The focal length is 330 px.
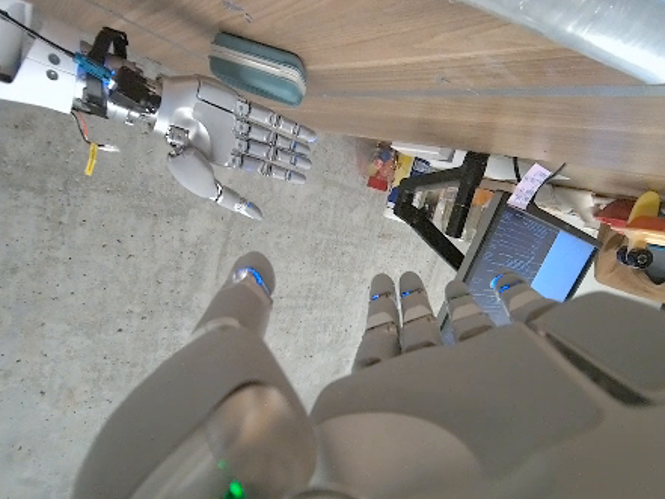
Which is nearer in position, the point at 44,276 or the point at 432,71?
the point at 432,71

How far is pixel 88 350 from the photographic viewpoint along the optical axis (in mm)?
826

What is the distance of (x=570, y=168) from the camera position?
624 mm

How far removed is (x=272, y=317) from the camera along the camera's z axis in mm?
1150

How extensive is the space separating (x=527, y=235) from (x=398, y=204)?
32.8 centimetres

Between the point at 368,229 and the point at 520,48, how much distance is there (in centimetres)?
105.9

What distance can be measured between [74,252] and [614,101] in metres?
0.949

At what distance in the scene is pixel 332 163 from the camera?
1.120 m

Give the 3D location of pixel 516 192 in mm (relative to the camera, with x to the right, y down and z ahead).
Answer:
(339, -96, 607)

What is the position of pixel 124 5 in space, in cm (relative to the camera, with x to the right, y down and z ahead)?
(-27.7, -29.9, 46.8)

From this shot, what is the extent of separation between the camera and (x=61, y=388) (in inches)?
31.99

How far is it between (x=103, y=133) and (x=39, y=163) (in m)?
0.125

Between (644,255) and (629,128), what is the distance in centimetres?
49.9

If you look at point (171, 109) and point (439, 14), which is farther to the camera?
point (171, 109)

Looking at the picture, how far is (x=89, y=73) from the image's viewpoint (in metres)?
0.358

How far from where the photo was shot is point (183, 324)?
0.960m

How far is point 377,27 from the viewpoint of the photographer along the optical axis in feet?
1.010

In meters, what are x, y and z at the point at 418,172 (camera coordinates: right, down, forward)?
(0.274, -0.221, 1.058)

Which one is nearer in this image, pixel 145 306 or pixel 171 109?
pixel 171 109

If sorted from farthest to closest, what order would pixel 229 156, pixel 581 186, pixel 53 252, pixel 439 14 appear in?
pixel 581 186 > pixel 53 252 > pixel 229 156 > pixel 439 14

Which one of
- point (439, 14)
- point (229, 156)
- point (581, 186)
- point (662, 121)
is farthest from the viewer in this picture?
point (581, 186)

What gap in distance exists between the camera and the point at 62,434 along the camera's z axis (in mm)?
842

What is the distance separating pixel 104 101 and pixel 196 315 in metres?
0.702
